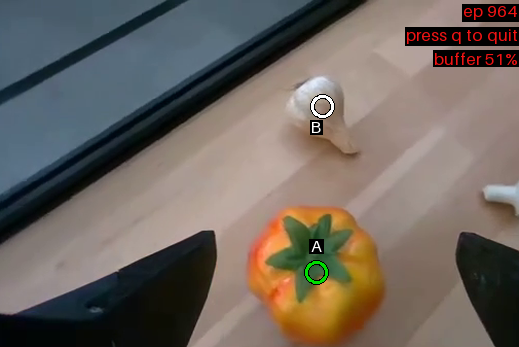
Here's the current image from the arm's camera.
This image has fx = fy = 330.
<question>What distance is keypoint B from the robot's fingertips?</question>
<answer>~15.2 cm.</answer>
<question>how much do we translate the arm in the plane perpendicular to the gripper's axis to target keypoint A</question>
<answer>0.7 cm to the left and 4.2 cm down.</answer>
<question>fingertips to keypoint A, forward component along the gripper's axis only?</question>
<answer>~4.9 cm.</answer>
